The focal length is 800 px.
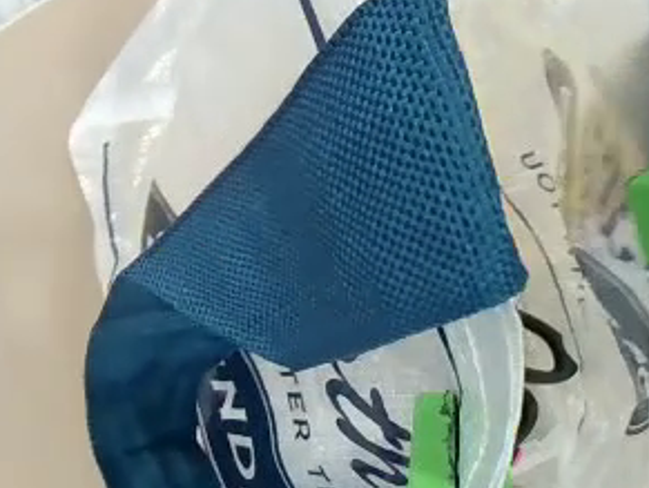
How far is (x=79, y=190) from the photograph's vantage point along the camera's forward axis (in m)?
0.37

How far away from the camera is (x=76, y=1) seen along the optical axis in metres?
0.37

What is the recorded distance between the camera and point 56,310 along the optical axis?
1.179 ft

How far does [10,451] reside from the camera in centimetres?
34.8

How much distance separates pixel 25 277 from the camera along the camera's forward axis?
1.174 feet

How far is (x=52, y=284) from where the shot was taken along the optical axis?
0.36 meters

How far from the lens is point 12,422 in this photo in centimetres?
35.0
